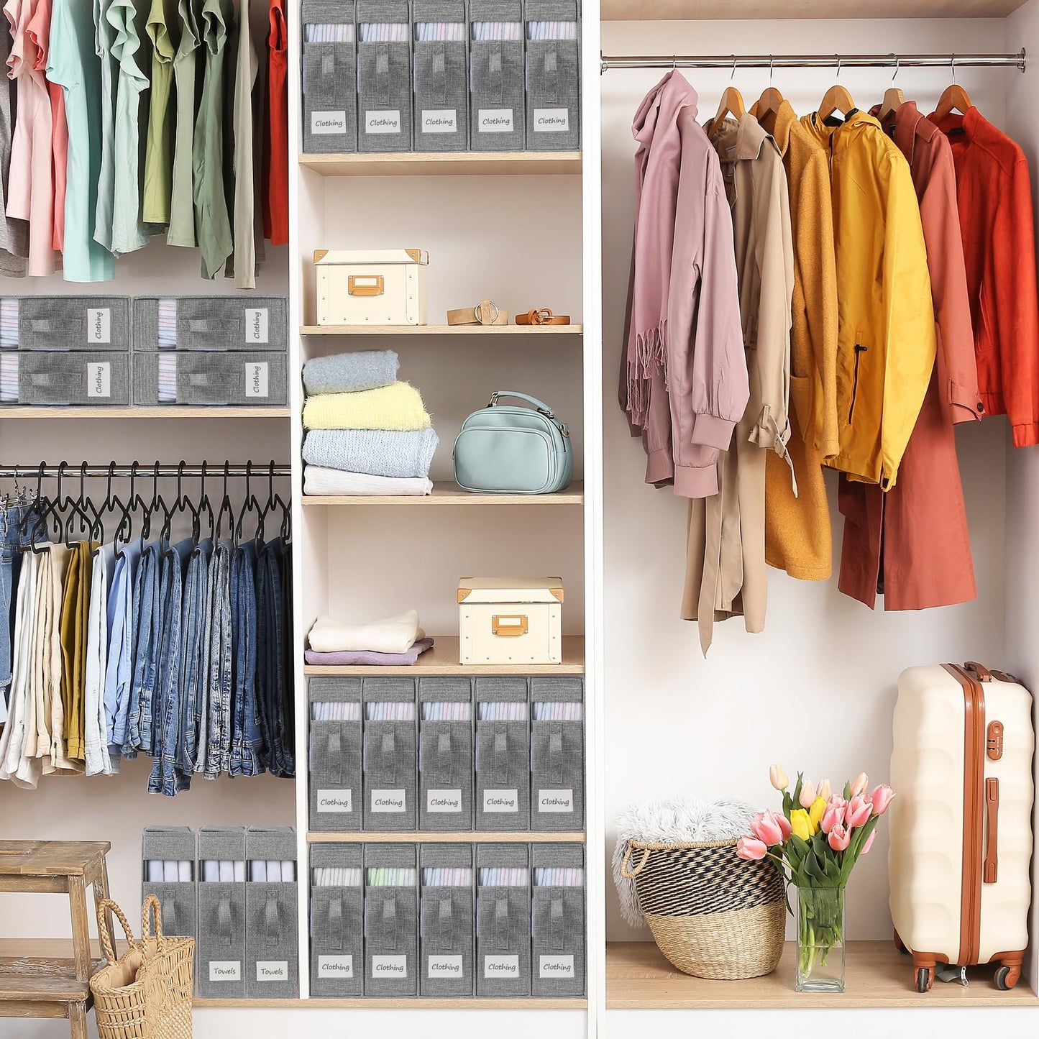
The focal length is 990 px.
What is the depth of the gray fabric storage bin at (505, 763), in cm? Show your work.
Opposite edges: (501, 677), (502, 830)
Physical size ≈ 36.3 cm
Size in pixels = √((502 - 501)² + (830 - 677)²) = 153 px
Depth = focal length · physical size / size in pixels = 990 · 36.3 / 153 = 234.9 cm
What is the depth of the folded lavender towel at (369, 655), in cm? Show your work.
Opposite edges: (304, 660), (431, 647)
Physical size ≈ 30.5 cm
Size in pixels = √((431 - 304)² + (660 - 647)²) = 128 px
Depth = focal length · physical size / size in pixels = 990 · 30.5 / 128 = 235.9 cm
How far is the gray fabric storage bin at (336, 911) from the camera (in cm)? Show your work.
Opposite edges: (336, 843), (335, 997)
Physical size ≈ 36.4 cm
Size in pixels = √((336 - 335)² + (997 - 843)²) = 154 px
Depth = focal length · physical size / size in pixels = 990 · 36.4 / 154 = 234.0 cm
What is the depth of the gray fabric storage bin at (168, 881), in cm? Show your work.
Opposite edges: (169, 826), (168, 936)
Physical size ≈ 26.0 cm
Size in pixels = √((169 - 168)² + (936 - 826)²) = 110 px
Depth = focal length · physical size / size in pixels = 990 · 26.0 / 110 = 234.0 cm
